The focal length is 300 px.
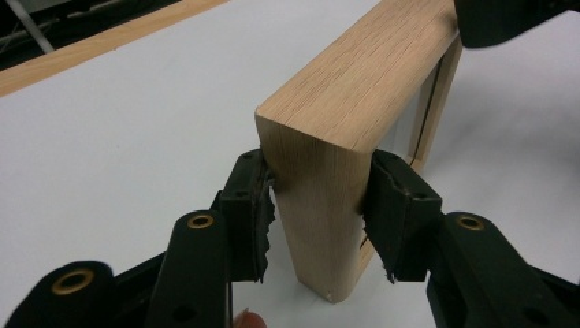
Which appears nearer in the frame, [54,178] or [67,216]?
[67,216]

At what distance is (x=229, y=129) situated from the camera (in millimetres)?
246

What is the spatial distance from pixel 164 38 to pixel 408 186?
357 mm

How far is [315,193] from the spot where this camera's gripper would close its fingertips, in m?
0.030

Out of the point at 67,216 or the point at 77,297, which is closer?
the point at 77,297

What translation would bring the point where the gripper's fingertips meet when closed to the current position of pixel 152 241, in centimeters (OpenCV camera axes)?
(-9.7, 4.1, 7.3)

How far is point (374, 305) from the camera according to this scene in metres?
0.159

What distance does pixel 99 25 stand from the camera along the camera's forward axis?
1.667m

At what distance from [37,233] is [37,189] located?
39 millimetres

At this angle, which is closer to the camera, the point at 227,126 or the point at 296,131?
the point at 296,131

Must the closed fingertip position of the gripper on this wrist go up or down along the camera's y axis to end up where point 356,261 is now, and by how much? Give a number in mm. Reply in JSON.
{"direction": "down", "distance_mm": 34}

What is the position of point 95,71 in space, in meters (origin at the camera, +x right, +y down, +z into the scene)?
(-0.203, -0.096, 0.306)

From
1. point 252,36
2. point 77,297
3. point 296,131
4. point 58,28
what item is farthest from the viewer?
point 58,28

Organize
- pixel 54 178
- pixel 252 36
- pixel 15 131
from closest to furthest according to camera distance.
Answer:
pixel 54 178, pixel 15 131, pixel 252 36

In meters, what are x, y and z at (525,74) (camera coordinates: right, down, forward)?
(0.221, -0.084, 0.276)

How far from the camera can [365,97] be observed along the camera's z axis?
80 millimetres

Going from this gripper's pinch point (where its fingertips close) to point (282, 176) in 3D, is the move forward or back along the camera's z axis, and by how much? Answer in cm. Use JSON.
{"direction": "back", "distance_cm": 2.4}

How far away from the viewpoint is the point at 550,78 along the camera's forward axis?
10.67 inches

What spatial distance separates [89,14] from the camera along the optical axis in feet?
5.734

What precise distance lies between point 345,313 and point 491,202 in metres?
0.123

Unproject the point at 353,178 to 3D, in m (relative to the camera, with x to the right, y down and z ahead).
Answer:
(0.016, 0.004, 0.076)

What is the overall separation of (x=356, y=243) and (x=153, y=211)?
14.9cm

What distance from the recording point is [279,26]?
0.348m

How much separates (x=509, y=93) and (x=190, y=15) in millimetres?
396

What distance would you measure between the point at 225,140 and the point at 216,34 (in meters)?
0.171

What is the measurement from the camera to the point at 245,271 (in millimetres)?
74

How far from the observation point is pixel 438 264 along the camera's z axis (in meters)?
0.063
